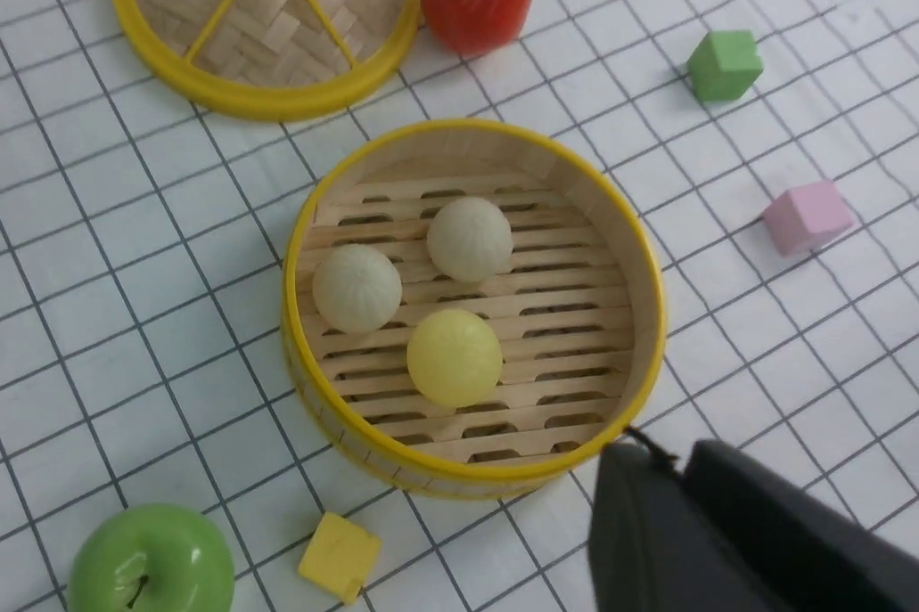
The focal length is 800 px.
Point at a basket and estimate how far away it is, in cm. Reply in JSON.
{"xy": [650, 265], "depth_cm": 47.2}
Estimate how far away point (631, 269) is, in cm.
49.3
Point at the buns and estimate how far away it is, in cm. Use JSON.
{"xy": [356, 287], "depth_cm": 44.7}
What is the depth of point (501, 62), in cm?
58.7
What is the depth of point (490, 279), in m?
0.49
